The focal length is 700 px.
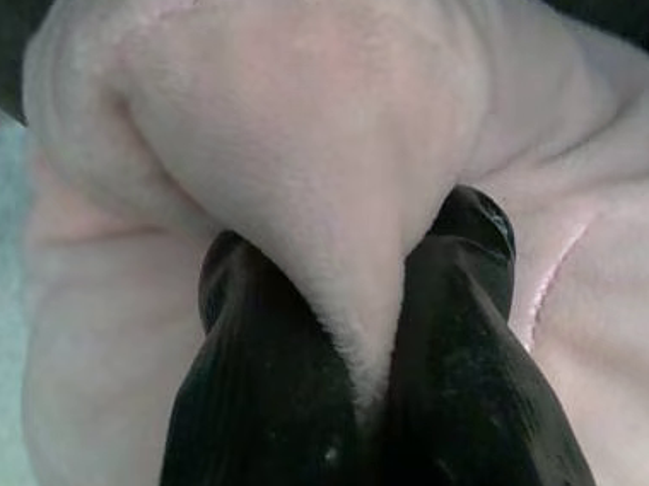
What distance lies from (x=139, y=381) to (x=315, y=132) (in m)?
0.070

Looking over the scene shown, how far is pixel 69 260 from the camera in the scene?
121 millimetres

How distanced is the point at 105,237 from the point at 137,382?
0.025m

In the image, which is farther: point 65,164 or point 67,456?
point 67,456

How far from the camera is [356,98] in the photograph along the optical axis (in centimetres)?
6.1

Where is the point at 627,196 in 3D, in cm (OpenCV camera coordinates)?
(4.6, -0.7, 10.6)

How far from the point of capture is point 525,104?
106mm

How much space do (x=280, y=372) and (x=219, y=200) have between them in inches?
0.64

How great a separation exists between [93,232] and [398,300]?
0.231 feet

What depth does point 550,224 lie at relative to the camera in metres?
0.108

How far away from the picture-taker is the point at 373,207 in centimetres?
6.2

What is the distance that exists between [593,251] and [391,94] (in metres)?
0.057

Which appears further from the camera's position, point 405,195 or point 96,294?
point 96,294

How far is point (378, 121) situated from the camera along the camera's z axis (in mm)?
63

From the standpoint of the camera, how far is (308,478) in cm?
5.5

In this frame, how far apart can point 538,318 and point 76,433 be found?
0.078 metres

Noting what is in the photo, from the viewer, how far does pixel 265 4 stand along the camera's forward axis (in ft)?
0.192

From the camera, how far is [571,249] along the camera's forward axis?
0.108 metres

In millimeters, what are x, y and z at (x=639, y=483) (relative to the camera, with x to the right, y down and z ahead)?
(41, 32, 94)

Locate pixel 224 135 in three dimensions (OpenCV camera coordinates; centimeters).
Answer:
(-0.9, -0.9, 5.9)

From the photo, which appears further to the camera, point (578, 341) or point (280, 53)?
point (578, 341)
